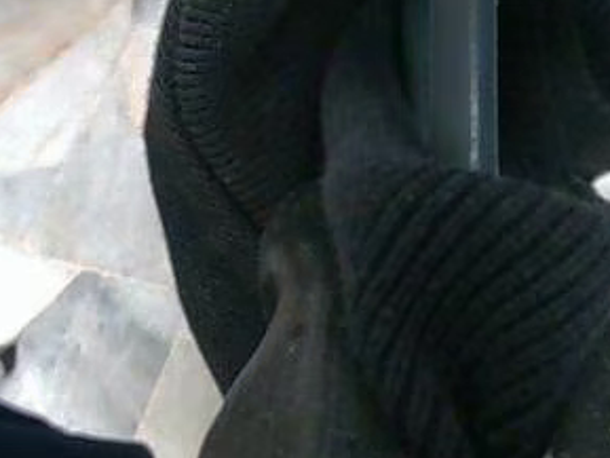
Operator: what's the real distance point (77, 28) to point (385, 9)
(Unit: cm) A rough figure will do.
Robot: From point (77, 28) to point (385, 9) it is 103 centimeters.
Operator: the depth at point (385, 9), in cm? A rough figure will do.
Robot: In camera coordinates, point (385, 9) has a depth of 10 centimeters.
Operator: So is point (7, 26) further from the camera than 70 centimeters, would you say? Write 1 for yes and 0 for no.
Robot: 1
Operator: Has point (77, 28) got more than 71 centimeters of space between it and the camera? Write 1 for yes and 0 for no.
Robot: 1
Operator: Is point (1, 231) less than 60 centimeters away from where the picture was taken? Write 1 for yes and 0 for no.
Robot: 0
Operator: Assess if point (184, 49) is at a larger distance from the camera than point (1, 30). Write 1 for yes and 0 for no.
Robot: 0
